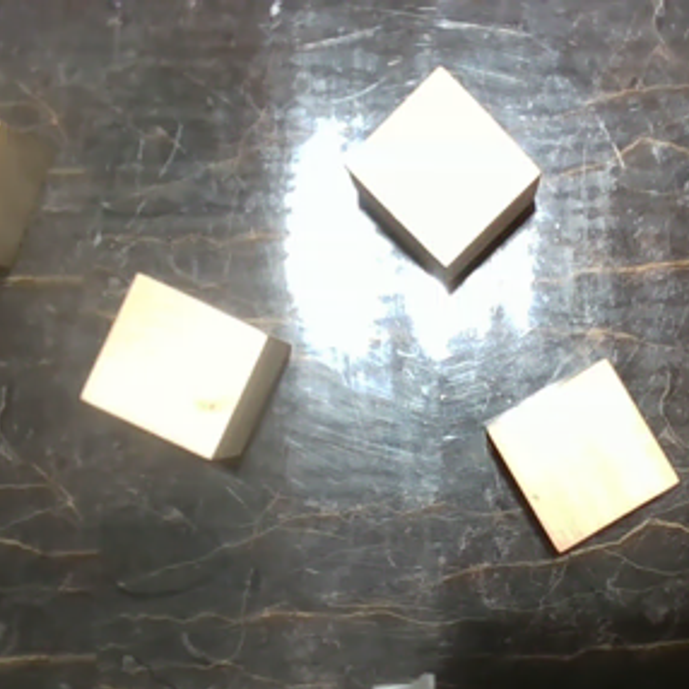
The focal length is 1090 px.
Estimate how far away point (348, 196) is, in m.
0.423
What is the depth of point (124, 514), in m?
0.427
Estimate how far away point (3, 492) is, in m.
0.427
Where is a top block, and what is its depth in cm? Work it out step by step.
Position in the image: (446, 179)
Opposite edges: (390, 231), (497, 123)
Size in pixels = sqrt((497 - 390)**2 + (231 - 123)**2) = 152 px
Physical size ~ 5.2 cm
Distance from the camera = focal length * physical size / size in pixels = 1090 * 5.2 / 152 = 37.3 cm
